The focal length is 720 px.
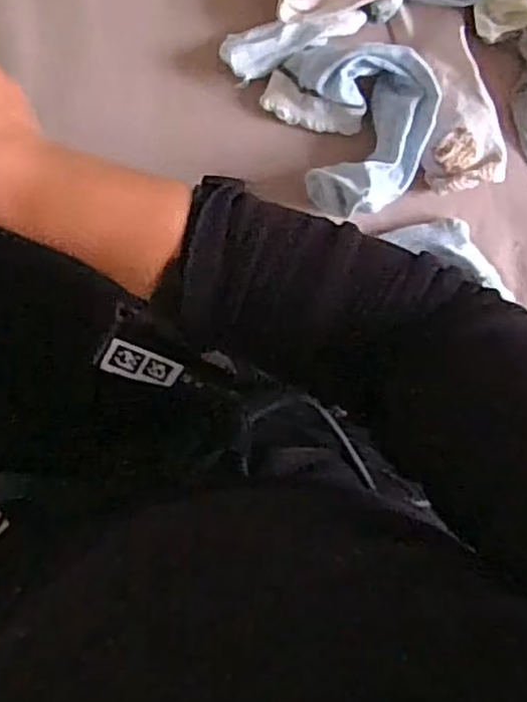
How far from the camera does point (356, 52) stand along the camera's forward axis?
474 mm

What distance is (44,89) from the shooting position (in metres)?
0.513

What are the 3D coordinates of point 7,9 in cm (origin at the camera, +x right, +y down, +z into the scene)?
(-19.6, -26.1, 51.3)

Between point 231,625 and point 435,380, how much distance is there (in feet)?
0.591

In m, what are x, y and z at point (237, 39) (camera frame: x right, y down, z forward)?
(-0.019, -0.230, 0.498)

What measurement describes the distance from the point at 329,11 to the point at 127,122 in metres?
0.171

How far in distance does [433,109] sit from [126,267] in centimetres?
27.1

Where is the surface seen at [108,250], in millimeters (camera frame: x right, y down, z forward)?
(-72, -48, 330)

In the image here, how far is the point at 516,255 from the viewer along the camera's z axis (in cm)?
55.5

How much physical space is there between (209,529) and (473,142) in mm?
316

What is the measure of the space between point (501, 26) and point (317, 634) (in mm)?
415

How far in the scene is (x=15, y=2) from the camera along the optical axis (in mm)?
512

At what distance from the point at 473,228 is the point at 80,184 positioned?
13.23 inches

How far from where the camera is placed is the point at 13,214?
32.7 centimetres

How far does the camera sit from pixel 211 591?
1.399 feet

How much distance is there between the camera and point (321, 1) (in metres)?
0.489

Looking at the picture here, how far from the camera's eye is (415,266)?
0.342 meters

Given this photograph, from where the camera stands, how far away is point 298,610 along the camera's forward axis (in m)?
0.409
